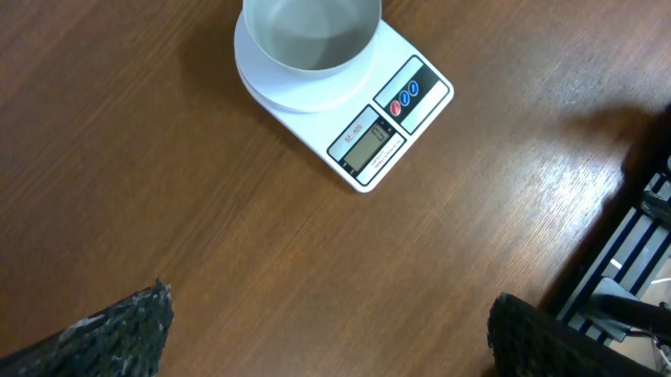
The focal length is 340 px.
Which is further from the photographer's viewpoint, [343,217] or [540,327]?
[343,217]

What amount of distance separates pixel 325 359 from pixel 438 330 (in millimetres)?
122

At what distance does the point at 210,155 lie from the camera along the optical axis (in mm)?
364

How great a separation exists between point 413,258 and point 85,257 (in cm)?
34.3

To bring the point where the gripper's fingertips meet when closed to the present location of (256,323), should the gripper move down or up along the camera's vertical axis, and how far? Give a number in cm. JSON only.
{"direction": "down", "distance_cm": 10.5}

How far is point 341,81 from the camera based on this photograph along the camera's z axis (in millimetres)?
335

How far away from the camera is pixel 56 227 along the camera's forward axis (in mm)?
352

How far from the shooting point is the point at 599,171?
0.376m

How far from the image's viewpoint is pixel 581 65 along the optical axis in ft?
1.268

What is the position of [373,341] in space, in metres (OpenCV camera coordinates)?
(0.039, 0.159, 0.352)

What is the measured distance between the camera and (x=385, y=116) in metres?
0.355

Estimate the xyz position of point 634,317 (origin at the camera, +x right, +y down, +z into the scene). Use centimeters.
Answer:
(27.3, 11.8, 30.8)

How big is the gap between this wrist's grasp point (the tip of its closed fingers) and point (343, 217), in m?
0.267

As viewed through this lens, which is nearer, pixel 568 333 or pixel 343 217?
pixel 568 333

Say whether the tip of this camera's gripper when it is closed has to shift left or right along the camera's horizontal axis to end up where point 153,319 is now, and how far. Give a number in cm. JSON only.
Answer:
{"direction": "left", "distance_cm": 4.5}

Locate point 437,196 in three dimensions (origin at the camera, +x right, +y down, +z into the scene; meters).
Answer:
(0.110, 0.008, 0.368)

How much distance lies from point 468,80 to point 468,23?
0.067 meters

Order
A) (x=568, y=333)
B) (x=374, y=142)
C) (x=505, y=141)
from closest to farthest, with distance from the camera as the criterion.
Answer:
(x=568, y=333), (x=374, y=142), (x=505, y=141)

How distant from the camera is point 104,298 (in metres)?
0.347

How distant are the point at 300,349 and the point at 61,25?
437 mm

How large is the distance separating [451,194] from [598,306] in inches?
7.10

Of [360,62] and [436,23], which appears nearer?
[360,62]

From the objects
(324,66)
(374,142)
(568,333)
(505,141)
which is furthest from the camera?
(505,141)

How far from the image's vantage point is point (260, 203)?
0.361 m

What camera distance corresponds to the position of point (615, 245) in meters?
0.351

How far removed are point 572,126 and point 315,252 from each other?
1.053ft

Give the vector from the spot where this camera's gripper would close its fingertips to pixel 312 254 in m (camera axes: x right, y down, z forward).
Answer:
(-0.023, 0.036, 0.262)
